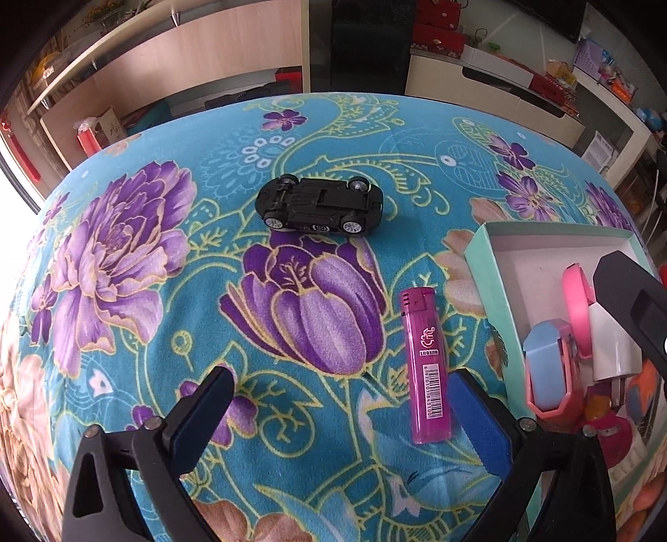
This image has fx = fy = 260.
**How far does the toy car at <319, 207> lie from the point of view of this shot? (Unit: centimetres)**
I'd estimate 13.5 centimetres.

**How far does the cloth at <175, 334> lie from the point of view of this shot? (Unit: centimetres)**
I'd estimate 12.1 centimetres.

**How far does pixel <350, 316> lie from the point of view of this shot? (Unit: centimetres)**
I'd estimate 13.2 centimetres.

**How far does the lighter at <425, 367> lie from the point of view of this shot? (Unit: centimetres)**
I'd estimate 11.3 centimetres.

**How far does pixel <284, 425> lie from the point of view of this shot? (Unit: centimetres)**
I'd estimate 10.7 centimetres.

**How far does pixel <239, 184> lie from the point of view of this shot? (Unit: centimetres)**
I'd estimate 16.7 centimetres.

